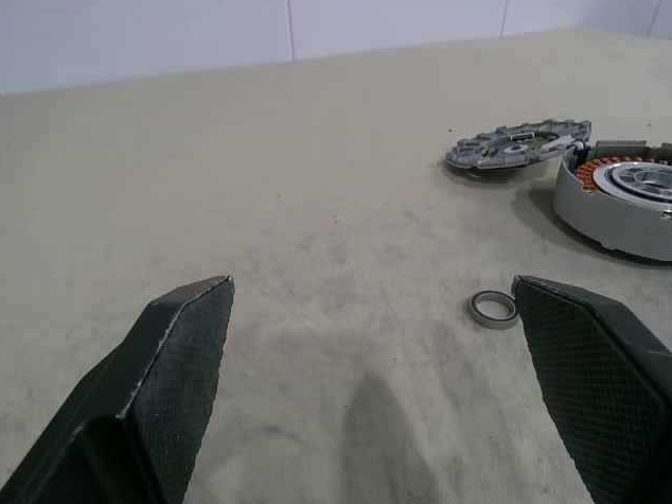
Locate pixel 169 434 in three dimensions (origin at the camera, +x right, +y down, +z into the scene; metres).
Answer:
(-0.027, 0.030, 0.067)

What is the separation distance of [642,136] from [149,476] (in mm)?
396

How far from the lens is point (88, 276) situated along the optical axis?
0.665 feet

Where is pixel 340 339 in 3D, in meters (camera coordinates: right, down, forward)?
(0.002, 0.035, 0.167)

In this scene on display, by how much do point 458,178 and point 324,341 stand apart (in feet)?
0.533

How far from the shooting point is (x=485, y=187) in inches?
10.49

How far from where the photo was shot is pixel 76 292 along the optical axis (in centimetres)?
19.3

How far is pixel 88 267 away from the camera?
0.208 metres

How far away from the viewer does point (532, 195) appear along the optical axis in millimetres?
254

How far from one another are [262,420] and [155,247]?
125 mm

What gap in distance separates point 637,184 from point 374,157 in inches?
6.47

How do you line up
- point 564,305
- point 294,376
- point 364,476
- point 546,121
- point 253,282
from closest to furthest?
point 564,305 → point 364,476 → point 294,376 → point 253,282 → point 546,121

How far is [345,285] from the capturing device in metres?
0.194

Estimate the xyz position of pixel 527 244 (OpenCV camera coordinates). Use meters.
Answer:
(0.097, -0.004, 0.211)

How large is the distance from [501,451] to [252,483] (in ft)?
0.251

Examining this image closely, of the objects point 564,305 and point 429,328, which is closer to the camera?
point 564,305

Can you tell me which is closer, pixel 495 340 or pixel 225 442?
pixel 225 442

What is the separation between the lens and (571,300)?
0.261 ft

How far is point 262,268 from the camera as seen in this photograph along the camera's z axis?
20.6 cm

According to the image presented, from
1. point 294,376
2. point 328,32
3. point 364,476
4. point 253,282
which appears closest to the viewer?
point 364,476

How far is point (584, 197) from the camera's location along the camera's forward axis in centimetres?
20.3

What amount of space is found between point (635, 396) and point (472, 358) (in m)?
0.097
